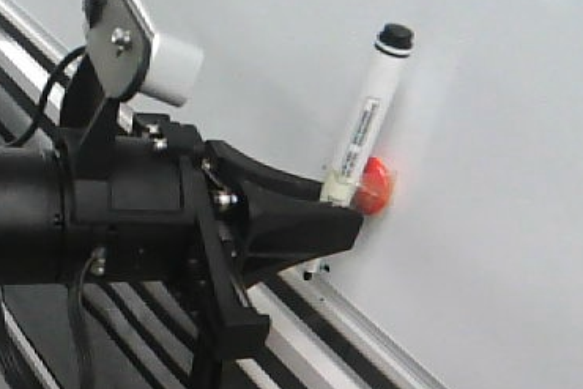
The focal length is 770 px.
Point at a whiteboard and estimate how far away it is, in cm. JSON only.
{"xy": [553, 260], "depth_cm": 30.0}
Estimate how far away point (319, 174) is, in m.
0.40
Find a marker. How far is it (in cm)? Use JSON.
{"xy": [393, 48], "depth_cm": 32.2}
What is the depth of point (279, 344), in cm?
46.3
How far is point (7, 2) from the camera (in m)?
0.66
